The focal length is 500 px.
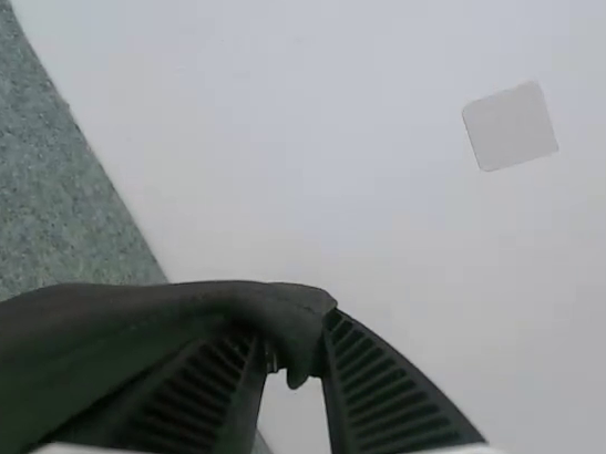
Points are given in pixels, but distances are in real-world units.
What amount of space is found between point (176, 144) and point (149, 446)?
1.295 ft

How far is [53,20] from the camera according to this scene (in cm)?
45.0

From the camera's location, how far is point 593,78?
0.327 meters

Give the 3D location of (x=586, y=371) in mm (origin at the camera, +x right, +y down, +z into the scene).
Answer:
(224, 115, 388)

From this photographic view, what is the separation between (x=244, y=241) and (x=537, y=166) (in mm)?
252

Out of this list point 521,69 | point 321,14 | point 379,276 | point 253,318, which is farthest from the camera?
point 379,276

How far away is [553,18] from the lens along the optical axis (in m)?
0.327

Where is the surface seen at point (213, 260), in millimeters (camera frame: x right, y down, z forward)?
(-83, 31, 472)

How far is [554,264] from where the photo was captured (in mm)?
371

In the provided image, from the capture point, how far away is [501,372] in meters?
0.412

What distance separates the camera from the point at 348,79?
38.4 centimetres

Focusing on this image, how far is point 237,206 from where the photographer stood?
17.59 inches

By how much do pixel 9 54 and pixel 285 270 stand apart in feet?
0.970

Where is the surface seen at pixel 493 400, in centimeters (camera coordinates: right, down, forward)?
(16.2, 14.7, 42.2)

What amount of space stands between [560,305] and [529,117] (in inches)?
5.78

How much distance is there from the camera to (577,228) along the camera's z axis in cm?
35.7

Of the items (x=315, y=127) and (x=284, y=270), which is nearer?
(x=315, y=127)

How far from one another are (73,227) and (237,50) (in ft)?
0.688

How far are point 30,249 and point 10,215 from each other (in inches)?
1.22

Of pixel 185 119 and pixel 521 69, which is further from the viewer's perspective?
pixel 185 119

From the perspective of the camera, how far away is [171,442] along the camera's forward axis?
8.3 centimetres

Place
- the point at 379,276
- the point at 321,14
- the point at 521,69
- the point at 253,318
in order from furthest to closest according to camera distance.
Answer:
the point at 379,276 → the point at 321,14 → the point at 521,69 → the point at 253,318
